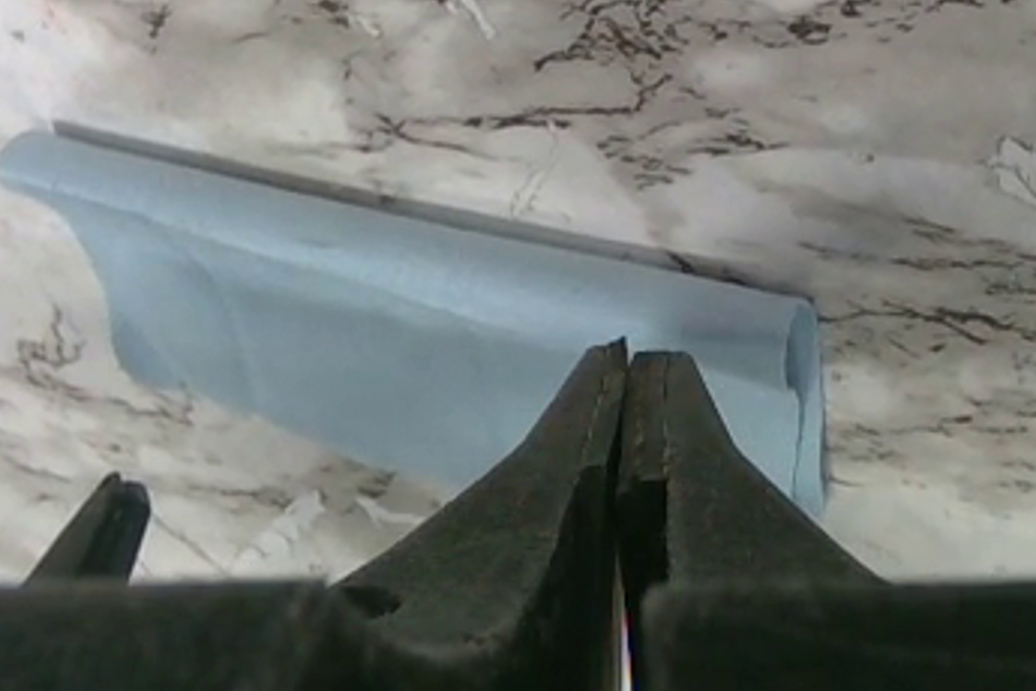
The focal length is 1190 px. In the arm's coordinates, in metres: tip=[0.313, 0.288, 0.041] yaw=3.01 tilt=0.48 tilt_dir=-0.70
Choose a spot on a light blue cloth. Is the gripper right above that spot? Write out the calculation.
Light blue cloth: at (412, 343)
Where the gripper would land: (701, 262)
Offset right in the image: about -0.051 m
Offset up in the image: about -0.032 m
Image right, in the arm's axes = (cos(yaw), sin(yaw)) = (cos(3.01), sin(3.01)) = (-0.991, 0.131)
Image up, in the arm's axes = (-sin(yaw), cos(yaw)) = (-0.131, -0.991)
Move = offset right * image right + offset up * image up = -0.051 * (-0.991, 0.131) + (-0.032) * (-0.131, -0.991) = (0.055, 0.025) m
Goal = tip + move = (0.313, 0.288) + (0.055, 0.025) = (0.368, 0.313) m
Distance to move = sqrt(0.055^2 + 0.025^2) = 0.060 m
Lined up (within 0.02 m)? 0.060 >= 0.02, so no
